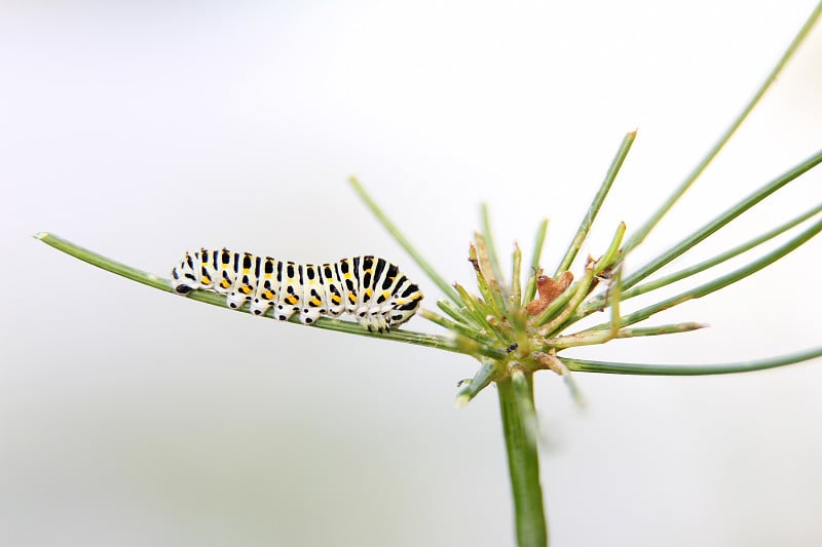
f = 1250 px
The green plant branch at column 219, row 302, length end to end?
4.5 centimetres
